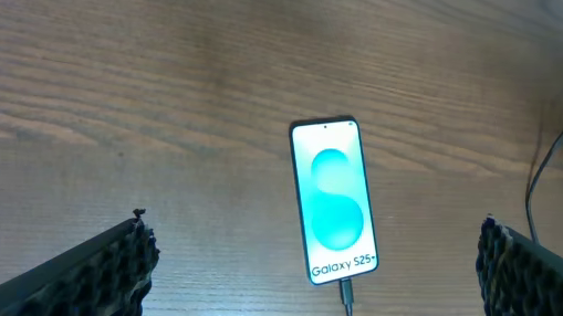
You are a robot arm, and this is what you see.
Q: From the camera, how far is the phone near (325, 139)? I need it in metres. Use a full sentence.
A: From the viewpoint of this photo, the phone near (325, 139) is 0.369 metres away.
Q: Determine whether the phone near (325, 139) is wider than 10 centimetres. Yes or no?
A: no
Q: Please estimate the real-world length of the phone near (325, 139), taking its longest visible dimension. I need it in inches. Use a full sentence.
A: In real life, the phone near (325, 139) is about 6.3 inches long.
